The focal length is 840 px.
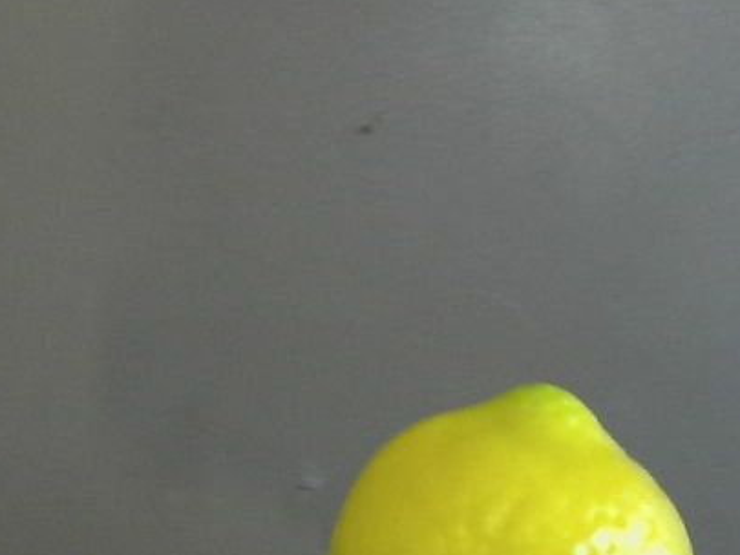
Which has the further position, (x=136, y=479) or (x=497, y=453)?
(x=136, y=479)

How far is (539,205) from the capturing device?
0.23 meters

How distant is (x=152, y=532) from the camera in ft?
0.73

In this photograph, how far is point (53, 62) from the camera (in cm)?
24.1

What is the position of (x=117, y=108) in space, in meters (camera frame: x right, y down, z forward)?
(-0.070, -0.047, 0.238)

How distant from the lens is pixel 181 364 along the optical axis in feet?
0.75

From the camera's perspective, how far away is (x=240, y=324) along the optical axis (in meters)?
0.23

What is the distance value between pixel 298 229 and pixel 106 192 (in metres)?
0.05

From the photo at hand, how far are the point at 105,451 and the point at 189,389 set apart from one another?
0.086 ft

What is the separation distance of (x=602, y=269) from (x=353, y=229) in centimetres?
6.7

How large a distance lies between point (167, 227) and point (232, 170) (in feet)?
0.08

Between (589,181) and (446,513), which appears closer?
(446,513)

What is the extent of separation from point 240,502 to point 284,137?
3.81 inches

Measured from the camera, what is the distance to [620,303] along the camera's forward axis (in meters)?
0.22

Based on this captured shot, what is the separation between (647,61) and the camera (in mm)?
227

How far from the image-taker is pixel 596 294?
22.1cm

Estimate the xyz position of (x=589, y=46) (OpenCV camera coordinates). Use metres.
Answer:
(0.061, -0.065, 0.229)

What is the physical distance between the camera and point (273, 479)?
22.2cm

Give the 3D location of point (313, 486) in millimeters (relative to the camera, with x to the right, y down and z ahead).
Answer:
(-14, 53, 221)

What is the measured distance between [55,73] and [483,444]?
17.4 centimetres

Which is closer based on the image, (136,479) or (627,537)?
(627,537)
